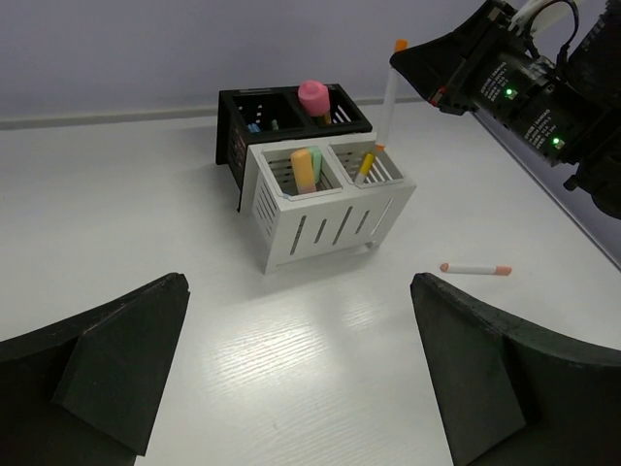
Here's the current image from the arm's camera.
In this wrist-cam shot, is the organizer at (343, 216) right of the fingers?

yes

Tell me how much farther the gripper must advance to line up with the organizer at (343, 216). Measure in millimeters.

230mm or so.

